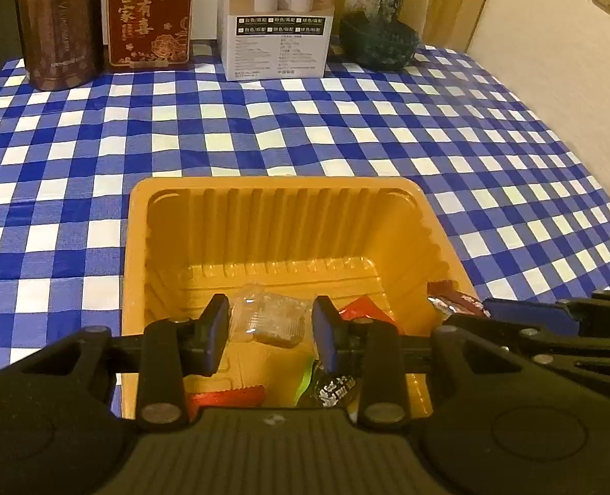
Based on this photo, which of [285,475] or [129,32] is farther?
[129,32]

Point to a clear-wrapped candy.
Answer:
(268,317)

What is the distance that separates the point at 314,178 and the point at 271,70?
0.840 feet

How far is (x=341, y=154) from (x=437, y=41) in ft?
1.504

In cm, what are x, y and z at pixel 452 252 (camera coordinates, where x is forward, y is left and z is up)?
(25.3, -10.3, -0.5)

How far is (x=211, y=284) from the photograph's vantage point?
267mm

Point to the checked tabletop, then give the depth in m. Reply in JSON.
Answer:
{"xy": [386, 133], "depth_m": 0.424}

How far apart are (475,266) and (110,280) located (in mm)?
304

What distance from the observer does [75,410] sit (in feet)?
0.182

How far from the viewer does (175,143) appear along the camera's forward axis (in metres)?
0.350

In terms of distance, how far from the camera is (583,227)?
1.307 ft

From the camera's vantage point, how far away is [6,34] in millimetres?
452

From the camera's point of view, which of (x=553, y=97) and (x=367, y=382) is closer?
(x=367, y=382)

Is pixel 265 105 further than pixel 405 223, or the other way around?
pixel 265 105

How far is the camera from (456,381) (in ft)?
0.236

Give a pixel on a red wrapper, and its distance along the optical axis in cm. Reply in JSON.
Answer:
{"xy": [227, 397], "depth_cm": 21.1}

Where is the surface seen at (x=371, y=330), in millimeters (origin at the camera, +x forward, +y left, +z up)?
(99, -18, -22)

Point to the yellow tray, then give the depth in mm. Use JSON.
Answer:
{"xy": [283, 195], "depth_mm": 256}

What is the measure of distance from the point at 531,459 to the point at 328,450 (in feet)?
0.112

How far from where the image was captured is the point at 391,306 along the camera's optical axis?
29.0cm

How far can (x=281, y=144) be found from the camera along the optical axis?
1.248 ft
